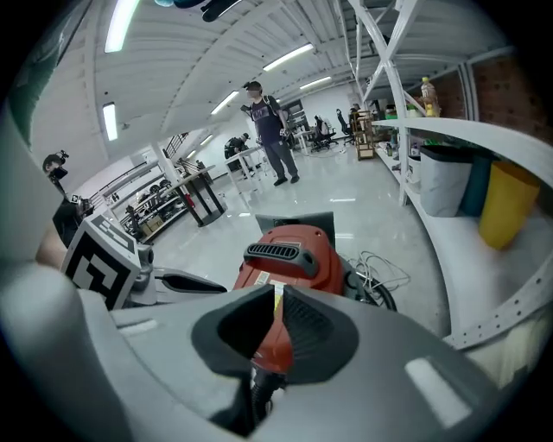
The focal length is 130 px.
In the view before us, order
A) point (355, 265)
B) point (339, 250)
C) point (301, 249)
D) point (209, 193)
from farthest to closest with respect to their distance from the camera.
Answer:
point (209, 193), point (339, 250), point (355, 265), point (301, 249)

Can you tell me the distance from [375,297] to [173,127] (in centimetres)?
557.4

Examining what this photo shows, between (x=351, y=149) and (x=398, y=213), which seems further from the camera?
(x=351, y=149)

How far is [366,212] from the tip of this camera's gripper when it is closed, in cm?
101.4

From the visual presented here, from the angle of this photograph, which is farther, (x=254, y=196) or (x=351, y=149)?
(x=351, y=149)

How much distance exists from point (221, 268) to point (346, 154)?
10.058 feet

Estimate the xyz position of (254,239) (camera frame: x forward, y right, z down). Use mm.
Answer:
(1117, -207, 175)

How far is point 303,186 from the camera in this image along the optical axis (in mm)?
1737

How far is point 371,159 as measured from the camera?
1.765m

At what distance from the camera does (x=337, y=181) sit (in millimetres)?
1495

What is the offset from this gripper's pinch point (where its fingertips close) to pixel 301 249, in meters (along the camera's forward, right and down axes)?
(0.086, 0.043, -0.007)

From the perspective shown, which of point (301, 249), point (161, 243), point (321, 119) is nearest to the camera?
point (301, 249)

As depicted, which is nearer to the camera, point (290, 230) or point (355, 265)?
point (290, 230)

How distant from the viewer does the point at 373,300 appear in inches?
15.41

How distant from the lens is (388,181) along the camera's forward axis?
1.071 metres

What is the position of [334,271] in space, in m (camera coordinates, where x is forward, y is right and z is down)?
(0.196, 0.094, 0.086)

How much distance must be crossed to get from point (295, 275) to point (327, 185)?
5.023ft

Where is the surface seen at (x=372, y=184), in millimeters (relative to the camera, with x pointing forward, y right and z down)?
(1143, 981, -367)

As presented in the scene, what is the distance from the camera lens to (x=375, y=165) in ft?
4.950

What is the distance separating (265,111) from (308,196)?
4.418 feet

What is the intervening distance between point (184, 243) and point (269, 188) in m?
1.638

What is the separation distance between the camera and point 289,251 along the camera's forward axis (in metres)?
0.198

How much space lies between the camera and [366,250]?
24.47 inches

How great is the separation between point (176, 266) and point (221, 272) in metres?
0.792

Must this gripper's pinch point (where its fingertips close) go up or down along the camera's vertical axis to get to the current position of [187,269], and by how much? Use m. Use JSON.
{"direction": "down", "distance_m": 0.445}

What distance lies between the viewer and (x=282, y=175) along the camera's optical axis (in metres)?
2.190

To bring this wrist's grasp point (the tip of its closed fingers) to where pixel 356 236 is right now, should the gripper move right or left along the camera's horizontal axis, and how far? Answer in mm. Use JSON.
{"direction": "right", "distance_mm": 496}
